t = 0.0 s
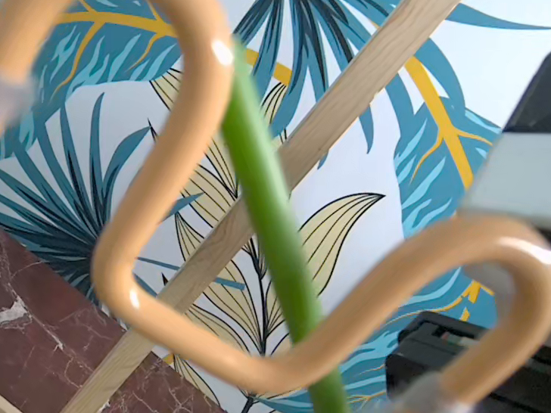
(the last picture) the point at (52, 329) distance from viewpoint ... 57.0 cm
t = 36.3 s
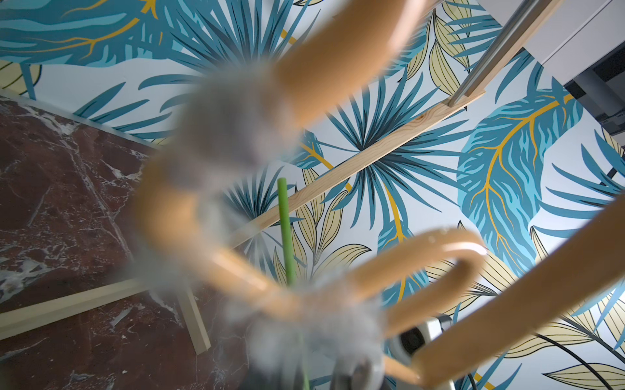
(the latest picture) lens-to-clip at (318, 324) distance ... 6.3 cm
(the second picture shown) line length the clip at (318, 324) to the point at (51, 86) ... 58.5 cm
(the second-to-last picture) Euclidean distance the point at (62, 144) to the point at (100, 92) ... 8.8 cm
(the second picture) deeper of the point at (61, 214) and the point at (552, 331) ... The point at (552, 331)
